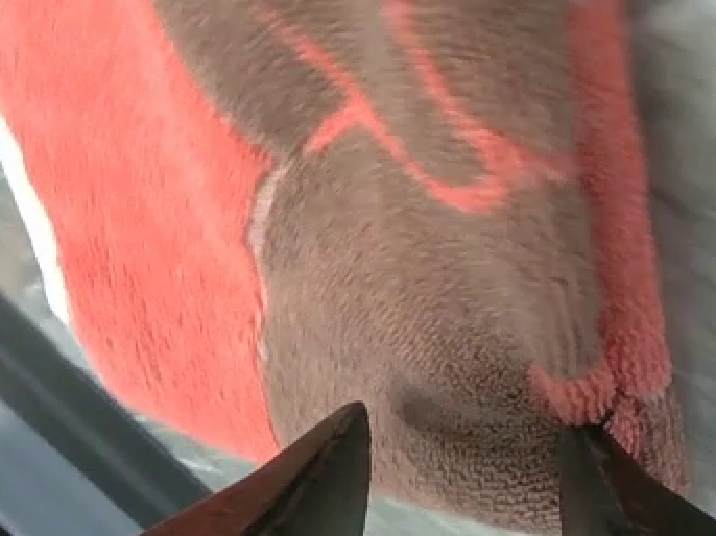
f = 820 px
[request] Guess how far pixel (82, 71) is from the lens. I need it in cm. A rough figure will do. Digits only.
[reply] 17
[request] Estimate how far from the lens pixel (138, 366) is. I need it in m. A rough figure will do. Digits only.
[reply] 0.20
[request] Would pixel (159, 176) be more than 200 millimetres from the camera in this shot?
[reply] No
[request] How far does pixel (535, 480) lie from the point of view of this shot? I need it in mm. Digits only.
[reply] 145
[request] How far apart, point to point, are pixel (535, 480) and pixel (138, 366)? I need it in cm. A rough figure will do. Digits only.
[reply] 10
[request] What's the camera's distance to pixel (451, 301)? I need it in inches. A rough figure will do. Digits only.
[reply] 5
